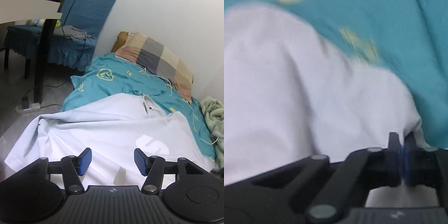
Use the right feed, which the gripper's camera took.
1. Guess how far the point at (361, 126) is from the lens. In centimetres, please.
16.8 cm
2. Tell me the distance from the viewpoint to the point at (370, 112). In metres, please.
0.170 m
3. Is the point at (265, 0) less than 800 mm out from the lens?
yes
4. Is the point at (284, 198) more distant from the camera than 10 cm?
no
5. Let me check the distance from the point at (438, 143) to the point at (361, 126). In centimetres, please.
5.9 cm
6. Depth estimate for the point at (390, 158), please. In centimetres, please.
9.8 cm
